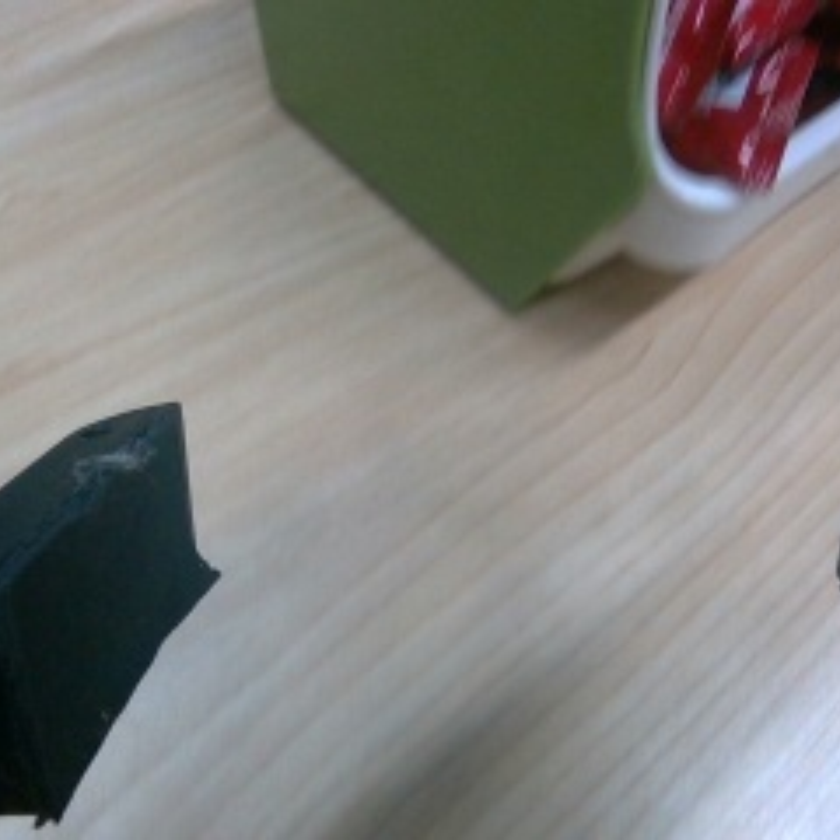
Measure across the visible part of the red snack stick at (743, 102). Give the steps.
Real span ≈ 1.7 cm
Edge pixels: (712, 90), (793, 122)
Apparent span = √((793 − 712)² + (122 − 90)²) = 87 px
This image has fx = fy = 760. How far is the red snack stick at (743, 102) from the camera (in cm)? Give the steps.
Distance from the camera = focal length × real span / apparent span = 760 × 1.7 / 87 = 14.9 cm
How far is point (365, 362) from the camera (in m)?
0.198
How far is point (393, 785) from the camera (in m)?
0.147
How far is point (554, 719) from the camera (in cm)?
15.4
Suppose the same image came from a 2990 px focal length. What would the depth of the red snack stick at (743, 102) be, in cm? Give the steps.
Distance from the camera = focal length × real span / apparent span = 2990 × 1.7 / 87 = 58.4 cm
